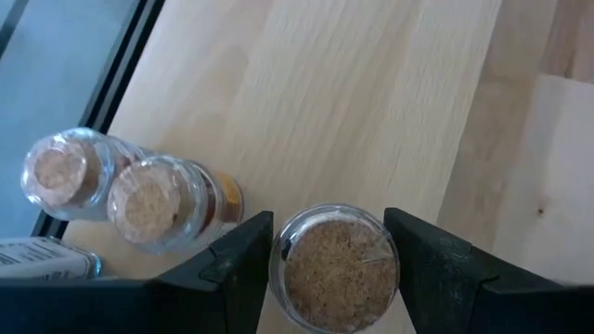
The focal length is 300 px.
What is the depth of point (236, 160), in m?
0.170
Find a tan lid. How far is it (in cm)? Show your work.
Pixel: (62, 163)
Endpoints: (24, 165), (97, 180)
Apparent span = √((97 − 24)² + (180 − 165)²) = 75 px
Actual span ≈ 3.1 cm
Distance = focal length × actual span ÷ apparent span = 300 × 3.1 ÷ 75 = 12.4 cm
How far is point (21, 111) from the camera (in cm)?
126.3
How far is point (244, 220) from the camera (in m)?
0.164
